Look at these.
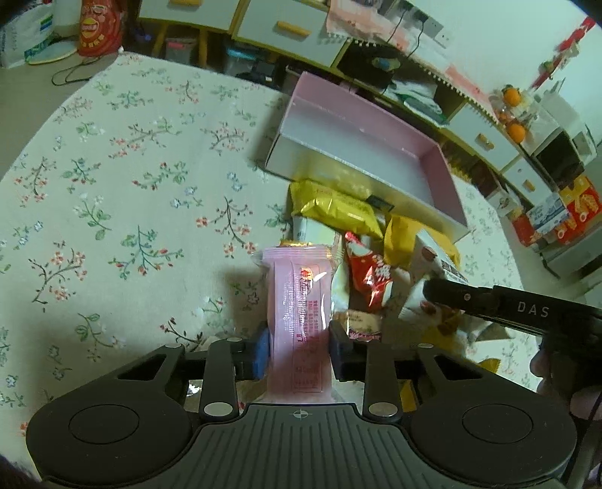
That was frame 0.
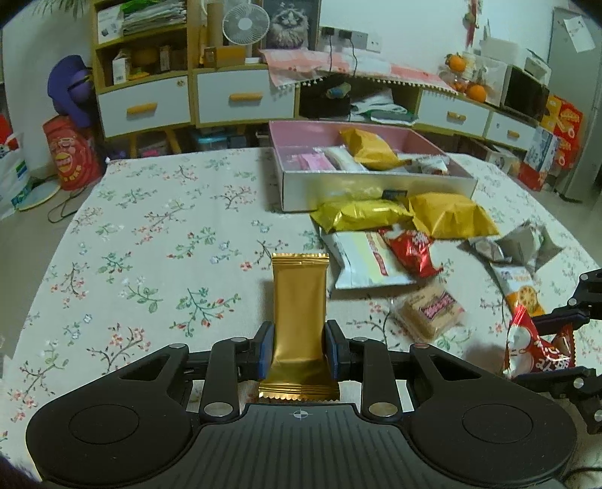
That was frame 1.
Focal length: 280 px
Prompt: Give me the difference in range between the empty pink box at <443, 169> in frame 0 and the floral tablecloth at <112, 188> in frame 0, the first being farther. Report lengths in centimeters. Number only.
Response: 17.7

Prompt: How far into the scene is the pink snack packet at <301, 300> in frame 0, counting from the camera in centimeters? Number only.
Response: 14.3

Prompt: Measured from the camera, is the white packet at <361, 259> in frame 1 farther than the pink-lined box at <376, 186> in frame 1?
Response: No

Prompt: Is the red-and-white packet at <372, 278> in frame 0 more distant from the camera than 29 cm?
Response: No

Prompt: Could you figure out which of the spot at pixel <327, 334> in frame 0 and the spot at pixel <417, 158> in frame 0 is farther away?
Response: spot at pixel <417, 158> in frame 0

